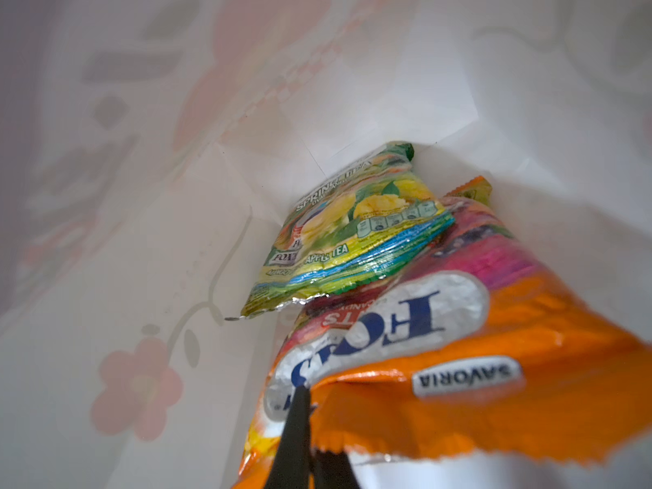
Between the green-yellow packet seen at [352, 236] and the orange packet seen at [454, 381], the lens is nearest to the orange packet.
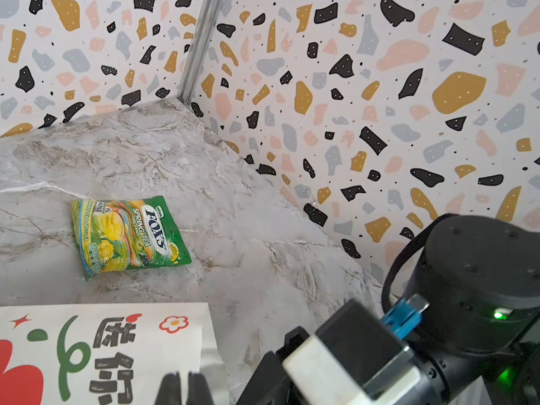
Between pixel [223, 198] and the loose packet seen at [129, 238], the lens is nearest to the loose packet seen at [129, 238].
